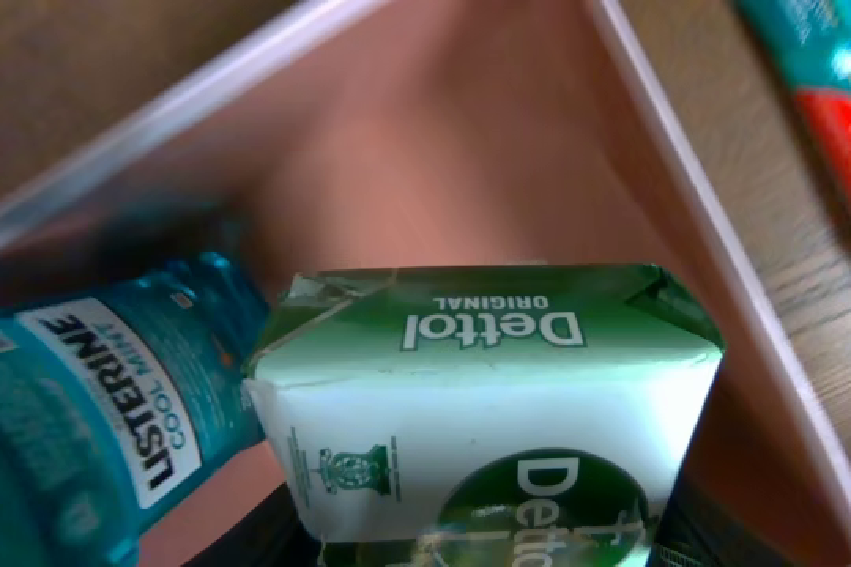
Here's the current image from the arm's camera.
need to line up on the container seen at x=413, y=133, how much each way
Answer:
32 millimetres left and 37 millimetres up in the tool frame.
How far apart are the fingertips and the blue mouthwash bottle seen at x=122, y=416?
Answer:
It measures 101 millimetres.
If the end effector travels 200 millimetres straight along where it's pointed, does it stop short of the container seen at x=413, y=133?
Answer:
No
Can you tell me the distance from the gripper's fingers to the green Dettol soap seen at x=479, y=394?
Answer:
Close to 47 millimetres.
